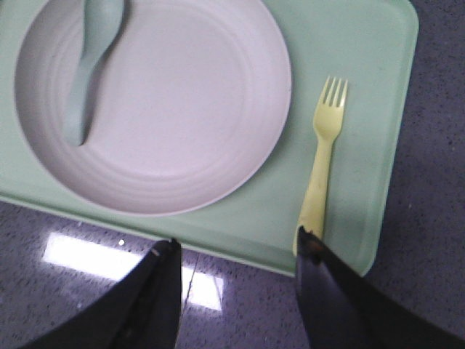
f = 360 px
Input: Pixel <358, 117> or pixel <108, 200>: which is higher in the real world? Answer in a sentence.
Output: Pixel <108, 200> is higher.
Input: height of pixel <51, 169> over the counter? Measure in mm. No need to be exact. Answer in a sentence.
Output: It's 29 mm up.
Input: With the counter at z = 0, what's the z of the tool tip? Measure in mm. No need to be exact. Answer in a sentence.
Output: The drop is 188 mm.
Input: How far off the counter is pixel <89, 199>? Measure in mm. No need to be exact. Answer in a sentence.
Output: It's 30 mm up.
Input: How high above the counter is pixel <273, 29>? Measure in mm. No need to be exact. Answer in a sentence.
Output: It's 20 mm up.
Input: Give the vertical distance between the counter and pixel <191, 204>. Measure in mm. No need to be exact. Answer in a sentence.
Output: It's 24 mm up.
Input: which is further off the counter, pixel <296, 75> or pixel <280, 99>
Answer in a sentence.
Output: Pixel <280, 99> is higher.
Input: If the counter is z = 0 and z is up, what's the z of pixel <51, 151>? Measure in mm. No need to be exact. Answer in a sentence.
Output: It's 20 mm up.
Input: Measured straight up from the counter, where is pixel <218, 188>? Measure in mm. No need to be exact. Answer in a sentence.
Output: Its height is 21 mm.
